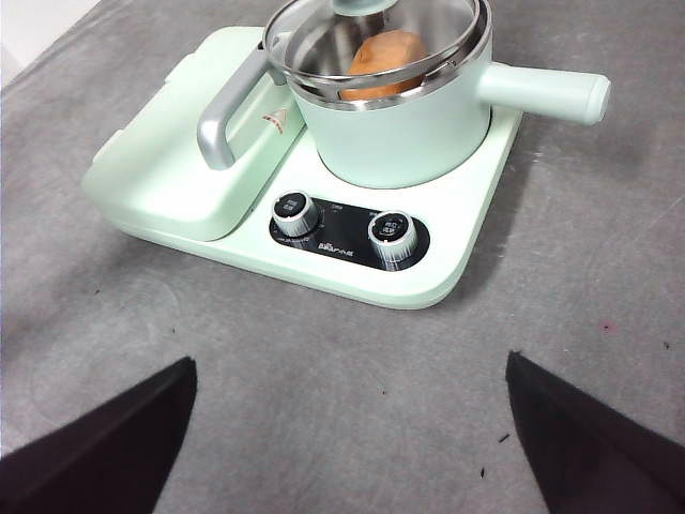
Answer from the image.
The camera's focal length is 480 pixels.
claw alignment to the lid located at (313,36) - Left: 0.030 meters; up: 0.095 meters.
claw alignment to the orange-brown potato - Right: 0.027 meters; up: 0.084 meters.
claw alignment to the pot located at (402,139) - Right: 0.037 meters; up: 0.024 meters.
